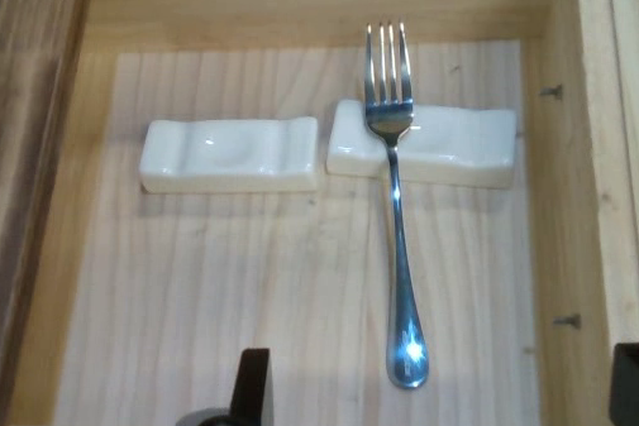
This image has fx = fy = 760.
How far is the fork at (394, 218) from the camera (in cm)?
44.1
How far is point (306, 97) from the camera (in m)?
0.475
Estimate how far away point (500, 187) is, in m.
0.432
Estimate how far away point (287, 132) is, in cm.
44.8
